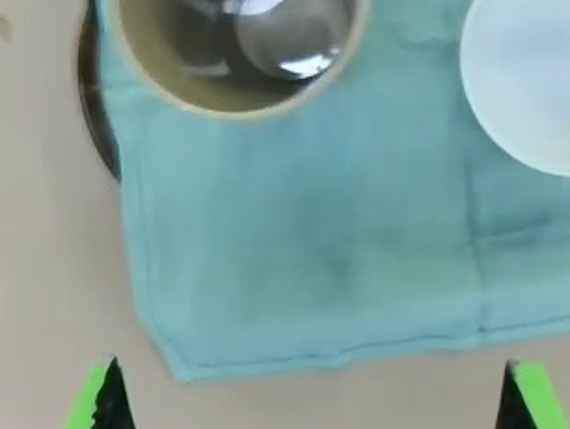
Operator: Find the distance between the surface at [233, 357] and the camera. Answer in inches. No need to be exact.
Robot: Roughly 16 inches
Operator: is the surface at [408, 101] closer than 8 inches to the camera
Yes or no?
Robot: No
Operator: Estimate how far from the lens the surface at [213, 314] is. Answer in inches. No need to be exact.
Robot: Roughly 15 inches
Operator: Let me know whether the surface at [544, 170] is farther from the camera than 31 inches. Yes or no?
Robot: No
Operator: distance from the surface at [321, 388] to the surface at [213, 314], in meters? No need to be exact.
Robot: Roughly 0.09 meters
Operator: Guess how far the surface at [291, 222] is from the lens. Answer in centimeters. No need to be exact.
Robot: Roughly 37 centimeters
